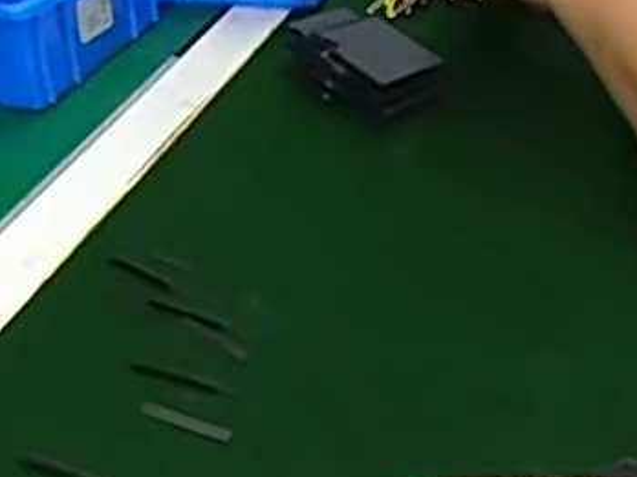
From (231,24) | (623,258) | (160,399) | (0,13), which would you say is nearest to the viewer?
(160,399)

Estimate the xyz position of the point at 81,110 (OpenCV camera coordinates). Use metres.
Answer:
(-0.149, -0.080, 0.704)

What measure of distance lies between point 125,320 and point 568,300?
207mm

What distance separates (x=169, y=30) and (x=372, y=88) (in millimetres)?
195

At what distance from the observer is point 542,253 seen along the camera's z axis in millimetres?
525

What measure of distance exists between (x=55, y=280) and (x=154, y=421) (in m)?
0.10

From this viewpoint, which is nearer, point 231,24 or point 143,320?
point 143,320

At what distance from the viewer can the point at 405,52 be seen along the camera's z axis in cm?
57.0

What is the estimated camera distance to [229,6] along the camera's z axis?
69.5 cm

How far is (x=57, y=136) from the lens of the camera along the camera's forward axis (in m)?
0.70

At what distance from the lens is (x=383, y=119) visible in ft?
1.85

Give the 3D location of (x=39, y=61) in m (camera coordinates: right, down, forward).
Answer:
(-0.147, -0.094, 0.592)

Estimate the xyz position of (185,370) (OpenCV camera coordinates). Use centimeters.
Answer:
(-4.9, 4.8, 41.6)

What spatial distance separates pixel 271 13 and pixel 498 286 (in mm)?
251

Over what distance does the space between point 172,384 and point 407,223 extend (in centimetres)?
18.9

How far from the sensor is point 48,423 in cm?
39.9

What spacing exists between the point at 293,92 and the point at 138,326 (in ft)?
0.67

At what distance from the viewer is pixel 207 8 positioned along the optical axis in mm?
705

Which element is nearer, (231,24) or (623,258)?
(623,258)

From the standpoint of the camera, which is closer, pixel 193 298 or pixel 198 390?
pixel 198 390

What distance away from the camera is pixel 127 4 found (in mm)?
658

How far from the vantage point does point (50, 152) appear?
0.70 m

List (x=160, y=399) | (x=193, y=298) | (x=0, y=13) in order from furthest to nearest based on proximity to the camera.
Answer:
(x=0, y=13), (x=193, y=298), (x=160, y=399)
